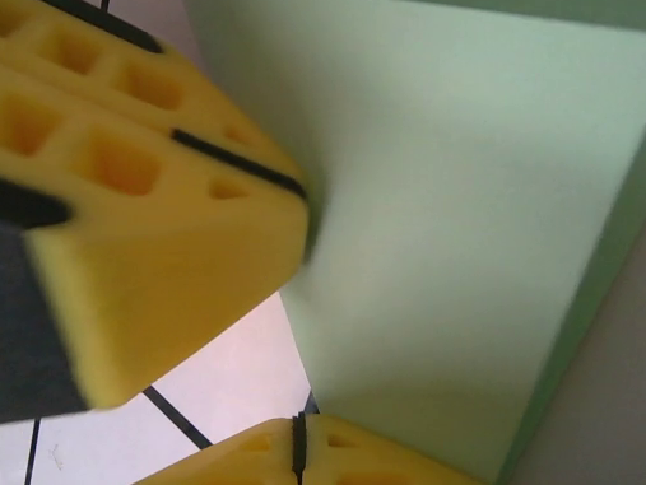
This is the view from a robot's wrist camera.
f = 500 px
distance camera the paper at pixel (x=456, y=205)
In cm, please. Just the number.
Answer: 6.7
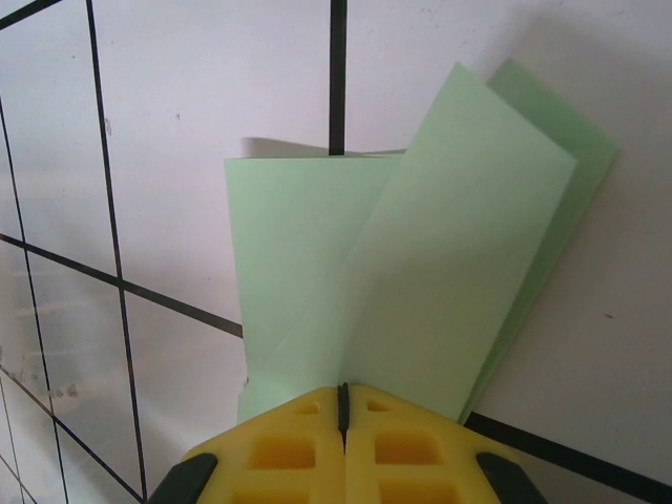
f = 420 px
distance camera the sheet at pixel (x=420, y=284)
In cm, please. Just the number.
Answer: 7.8
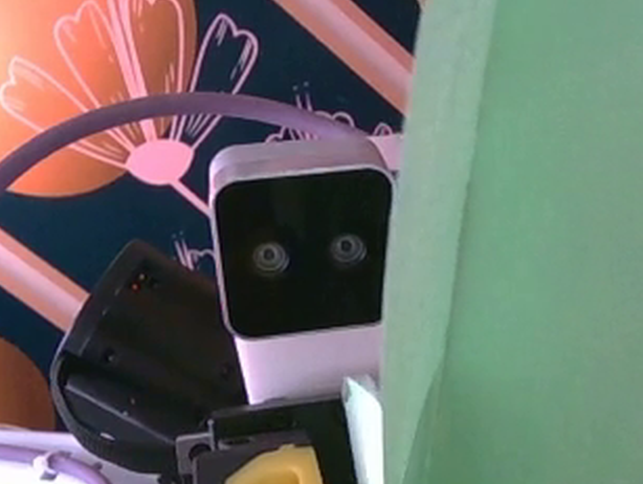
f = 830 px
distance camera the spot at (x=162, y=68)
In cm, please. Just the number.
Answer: 71.8
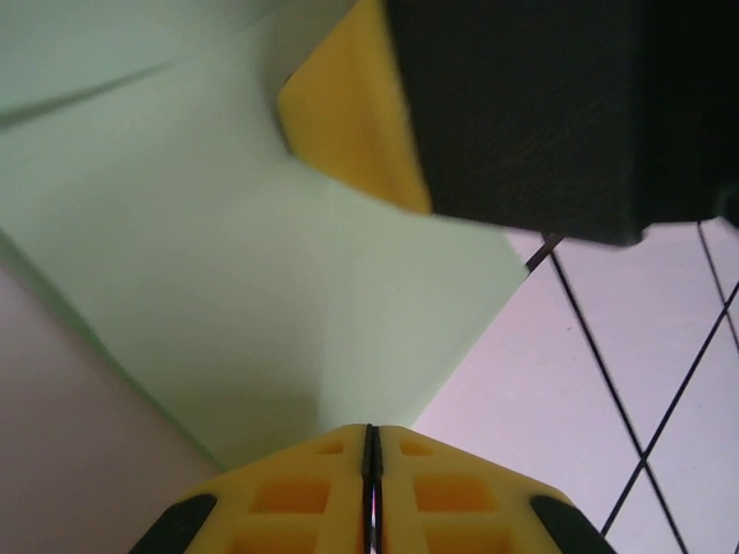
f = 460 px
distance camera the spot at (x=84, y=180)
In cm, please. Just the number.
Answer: 8.0
